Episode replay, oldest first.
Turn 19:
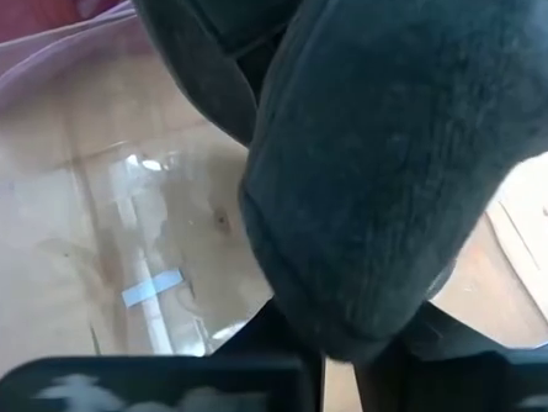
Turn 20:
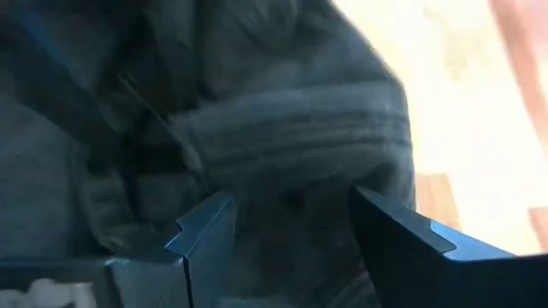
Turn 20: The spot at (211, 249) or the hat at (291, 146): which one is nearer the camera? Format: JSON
{"estimate": "spot at (211, 249)"}
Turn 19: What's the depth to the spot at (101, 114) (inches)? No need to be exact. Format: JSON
{"estimate_in": 11}
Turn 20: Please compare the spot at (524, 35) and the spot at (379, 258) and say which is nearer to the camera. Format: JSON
{"estimate": "spot at (379, 258)"}
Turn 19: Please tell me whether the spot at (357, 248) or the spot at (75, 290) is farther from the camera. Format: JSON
{"estimate": "spot at (75, 290)"}
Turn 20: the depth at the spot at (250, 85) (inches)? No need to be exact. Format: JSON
{"estimate_in": 5}
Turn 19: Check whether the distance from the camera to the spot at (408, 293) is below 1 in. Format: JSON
{"estimate": false}
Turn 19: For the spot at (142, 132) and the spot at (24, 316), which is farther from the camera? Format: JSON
{"estimate": "spot at (142, 132)"}
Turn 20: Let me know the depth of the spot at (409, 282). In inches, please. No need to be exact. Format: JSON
{"estimate_in": 3}
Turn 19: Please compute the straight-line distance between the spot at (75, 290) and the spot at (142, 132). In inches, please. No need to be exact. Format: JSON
{"estimate_in": 4}
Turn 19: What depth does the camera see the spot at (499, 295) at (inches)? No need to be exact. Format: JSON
{"estimate_in": 8}
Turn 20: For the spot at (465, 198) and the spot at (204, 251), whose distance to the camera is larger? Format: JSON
{"estimate": "spot at (465, 198)"}
